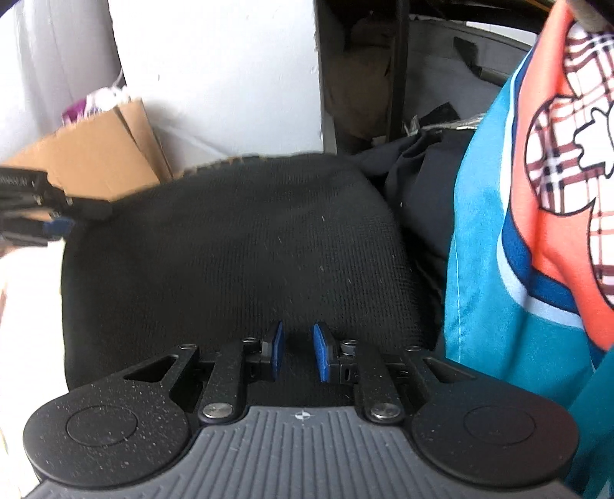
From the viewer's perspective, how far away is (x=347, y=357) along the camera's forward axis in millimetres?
90

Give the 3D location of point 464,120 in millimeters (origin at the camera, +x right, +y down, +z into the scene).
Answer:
(244, -209, 343)

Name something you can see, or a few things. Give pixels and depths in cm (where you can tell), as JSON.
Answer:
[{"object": "black garment", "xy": [238, 246]}, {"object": "cardboard", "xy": [92, 161], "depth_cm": 30.1}]

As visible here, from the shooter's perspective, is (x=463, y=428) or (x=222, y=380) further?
(x=222, y=380)

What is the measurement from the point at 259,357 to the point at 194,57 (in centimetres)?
31.6

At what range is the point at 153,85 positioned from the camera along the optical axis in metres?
0.262

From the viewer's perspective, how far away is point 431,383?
0.208 feet

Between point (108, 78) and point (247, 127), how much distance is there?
57.5cm

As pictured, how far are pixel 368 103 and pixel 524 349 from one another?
51.3cm

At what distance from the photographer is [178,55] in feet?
0.781

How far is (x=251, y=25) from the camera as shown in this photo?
21.8cm

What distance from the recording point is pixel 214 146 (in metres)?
0.325

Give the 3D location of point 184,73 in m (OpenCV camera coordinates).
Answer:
(-0.137, -0.212, 0.256)

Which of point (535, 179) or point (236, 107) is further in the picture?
point (236, 107)

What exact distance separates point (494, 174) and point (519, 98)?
39 millimetres

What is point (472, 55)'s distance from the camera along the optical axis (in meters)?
0.306

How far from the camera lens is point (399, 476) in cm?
3.7

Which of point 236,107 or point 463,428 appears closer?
point 463,428
